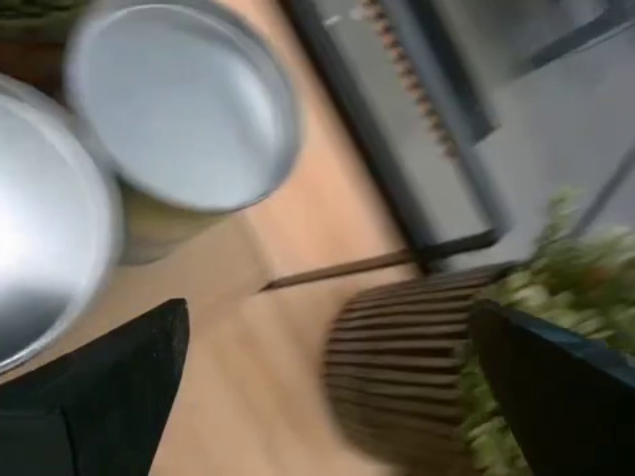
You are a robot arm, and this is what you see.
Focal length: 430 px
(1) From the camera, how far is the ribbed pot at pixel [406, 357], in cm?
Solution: roughly 23.7 cm
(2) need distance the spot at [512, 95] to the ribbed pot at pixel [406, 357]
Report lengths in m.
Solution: roughly 2.499 m
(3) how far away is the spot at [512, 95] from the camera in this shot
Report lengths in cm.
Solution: roughly 236.7 cm
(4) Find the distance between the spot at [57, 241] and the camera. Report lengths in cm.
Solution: roughly 9.3 cm
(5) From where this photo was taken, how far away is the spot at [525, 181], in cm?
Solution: roughly 229.6 cm
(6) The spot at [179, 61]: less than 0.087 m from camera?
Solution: no
